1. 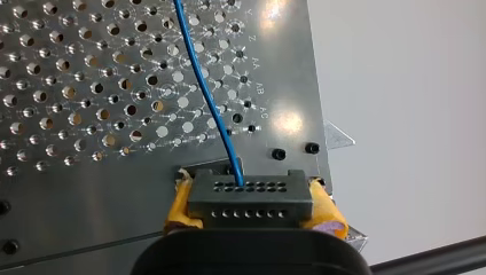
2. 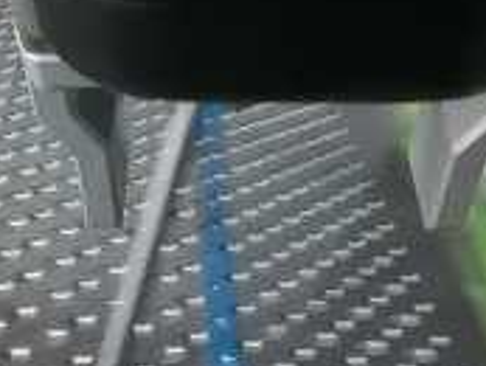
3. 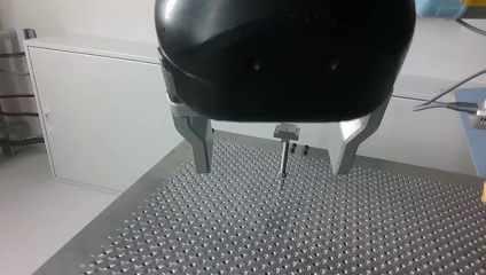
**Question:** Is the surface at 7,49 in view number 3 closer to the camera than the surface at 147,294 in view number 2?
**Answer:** no

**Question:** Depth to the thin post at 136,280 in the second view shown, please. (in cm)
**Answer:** about 23.9cm

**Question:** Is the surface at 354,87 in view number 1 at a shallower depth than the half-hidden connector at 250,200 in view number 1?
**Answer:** no

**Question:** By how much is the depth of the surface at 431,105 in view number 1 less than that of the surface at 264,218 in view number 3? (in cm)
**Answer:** 24.3cm

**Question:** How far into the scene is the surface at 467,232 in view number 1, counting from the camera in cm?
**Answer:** about 36.4cm

